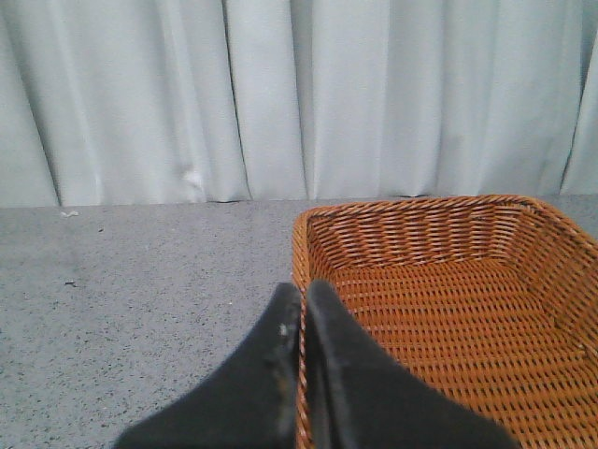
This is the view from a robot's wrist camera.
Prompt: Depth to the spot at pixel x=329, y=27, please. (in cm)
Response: 56 centimeters

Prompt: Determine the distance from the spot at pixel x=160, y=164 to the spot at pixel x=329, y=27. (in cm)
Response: 29 centimeters

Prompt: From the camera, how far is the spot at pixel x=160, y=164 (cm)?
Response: 65 centimeters

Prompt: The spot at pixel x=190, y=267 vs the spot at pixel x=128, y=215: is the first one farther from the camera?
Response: No

